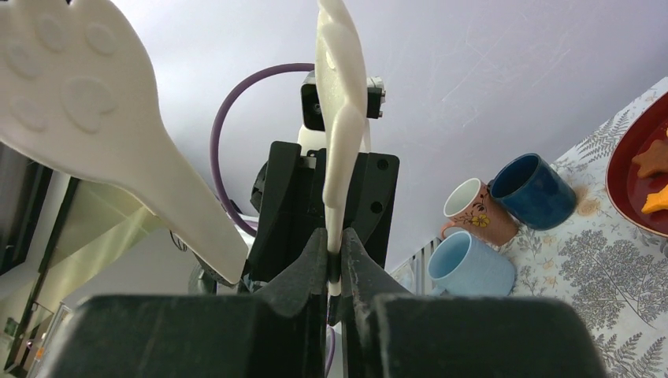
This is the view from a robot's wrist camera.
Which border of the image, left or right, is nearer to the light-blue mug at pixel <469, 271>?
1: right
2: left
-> 1
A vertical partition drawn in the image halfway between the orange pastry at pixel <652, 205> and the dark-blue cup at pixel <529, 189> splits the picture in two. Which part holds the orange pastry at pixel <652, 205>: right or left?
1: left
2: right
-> 2
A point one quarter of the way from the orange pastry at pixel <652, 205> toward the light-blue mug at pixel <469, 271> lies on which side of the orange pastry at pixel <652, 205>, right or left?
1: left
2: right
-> 1
